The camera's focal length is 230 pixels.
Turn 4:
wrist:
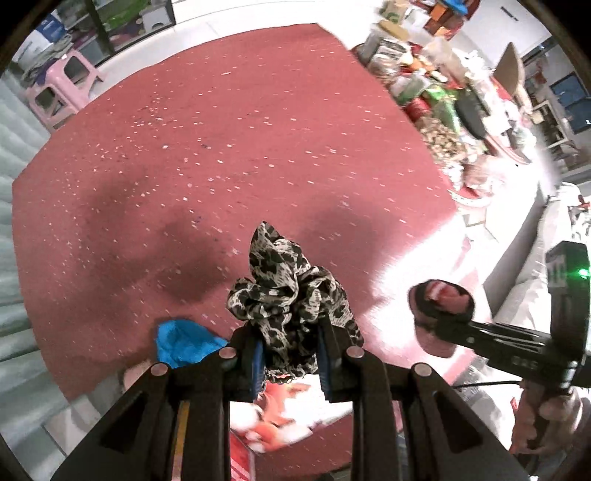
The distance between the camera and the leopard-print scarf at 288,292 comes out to 10.3 cm.
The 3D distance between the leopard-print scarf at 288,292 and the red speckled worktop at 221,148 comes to 22.3 cm.
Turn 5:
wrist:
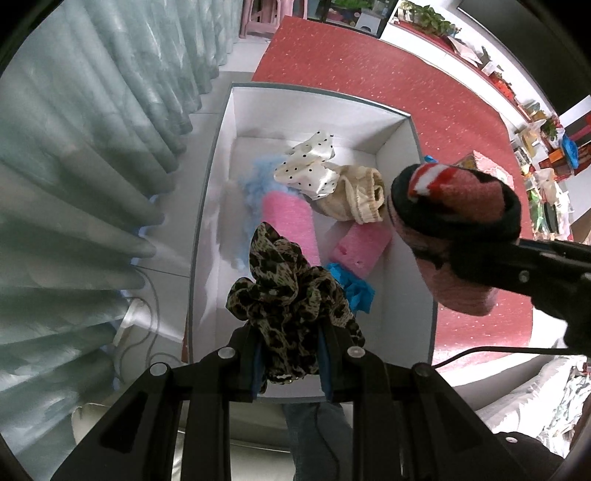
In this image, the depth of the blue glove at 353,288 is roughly 21.9 cm.
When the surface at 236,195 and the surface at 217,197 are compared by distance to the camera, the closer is the surface at 217,197.
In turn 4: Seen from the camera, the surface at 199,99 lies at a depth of 25.0 cm.
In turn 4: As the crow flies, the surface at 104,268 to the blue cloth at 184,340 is 14.1 cm.
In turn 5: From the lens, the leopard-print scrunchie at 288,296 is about 10.0 cm away.
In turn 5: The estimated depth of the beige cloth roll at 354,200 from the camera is 21.6 cm.
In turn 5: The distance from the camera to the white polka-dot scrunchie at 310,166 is 19.5 cm.
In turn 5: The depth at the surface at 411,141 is 20.0 cm.
